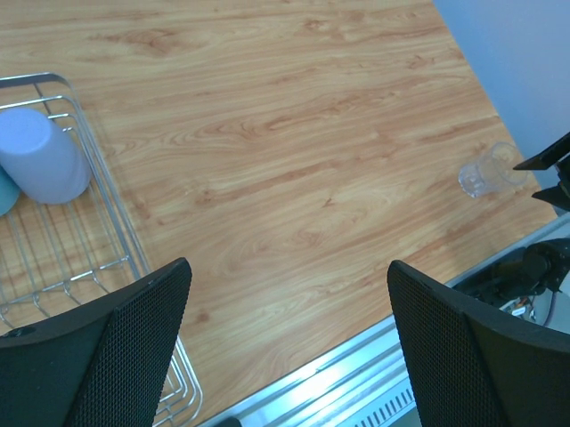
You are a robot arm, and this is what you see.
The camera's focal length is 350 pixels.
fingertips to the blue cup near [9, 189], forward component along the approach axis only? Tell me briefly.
The blue cup near [9, 189]: 7.6 inches.
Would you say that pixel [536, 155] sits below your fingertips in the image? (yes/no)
No.
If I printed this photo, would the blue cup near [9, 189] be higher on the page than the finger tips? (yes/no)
Yes.
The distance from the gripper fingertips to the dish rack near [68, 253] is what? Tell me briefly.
approx 15.6 inches
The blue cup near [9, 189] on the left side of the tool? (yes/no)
yes
